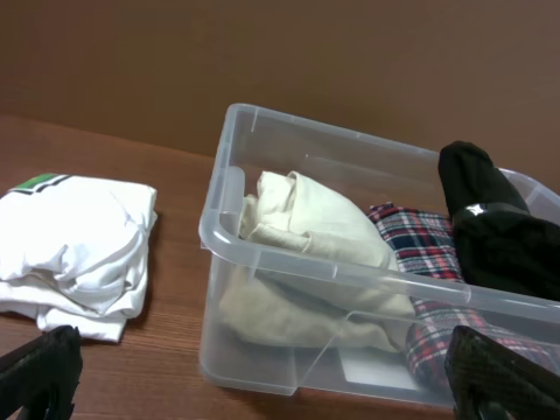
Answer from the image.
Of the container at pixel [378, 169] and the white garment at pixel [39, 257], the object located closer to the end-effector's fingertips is the white garment.
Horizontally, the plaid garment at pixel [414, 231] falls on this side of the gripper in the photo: right
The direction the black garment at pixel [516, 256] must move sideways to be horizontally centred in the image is left.
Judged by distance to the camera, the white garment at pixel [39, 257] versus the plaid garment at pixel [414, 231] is closer.
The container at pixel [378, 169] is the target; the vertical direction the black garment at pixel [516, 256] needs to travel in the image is up.
